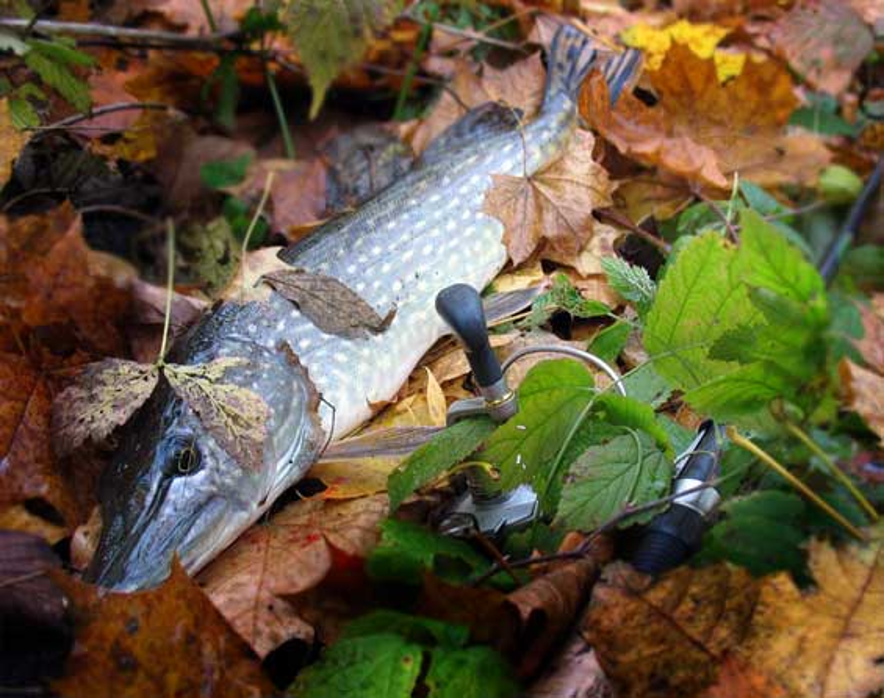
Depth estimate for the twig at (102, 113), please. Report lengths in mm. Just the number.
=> 693
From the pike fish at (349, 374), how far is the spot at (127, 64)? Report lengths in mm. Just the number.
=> 288
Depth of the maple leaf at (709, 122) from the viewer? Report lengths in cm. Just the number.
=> 69.5
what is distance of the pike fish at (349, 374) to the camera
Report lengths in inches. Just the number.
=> 23.1
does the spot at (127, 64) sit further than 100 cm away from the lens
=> Nope.
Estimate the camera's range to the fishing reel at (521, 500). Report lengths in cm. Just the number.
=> 49.1
